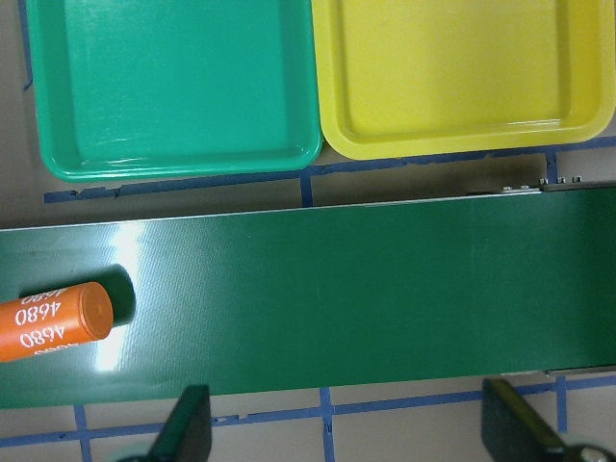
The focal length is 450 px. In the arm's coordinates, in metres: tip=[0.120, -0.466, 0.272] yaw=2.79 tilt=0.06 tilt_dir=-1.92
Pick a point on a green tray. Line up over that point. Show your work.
Green tray: pixel (152, 89)
Spot straight below the gripper: (325, 295)
Gap right in the picture ≈ -0.157 m
Gap up in the picture ≈ 0.186 m
Picture right, in the arm's axes = (cos(yaw), sin(yaw)) = (cos(2.79), sin(2.79)) = (-0.939, 0.344)
Picture up, in the arm's axes = (-sin(yaw), cos(yaw)) = (-0.344, -0.939)
Move = gap right × picture right + gap up × picture up = -0.157 × (-0.939, 0.344) + 0.186 × (-0.344, -0.939) = (0.083, -0.229) m
New position = tip + move = (0.120, -0.466) + (0.083, -0.229) = (0.203, -0.695) m
Distance to move = √(0.083² + (-0.229)²) = 0.244 m
Lined up already (within 0.02 m)? 0.244 ≥ 0.02, so no
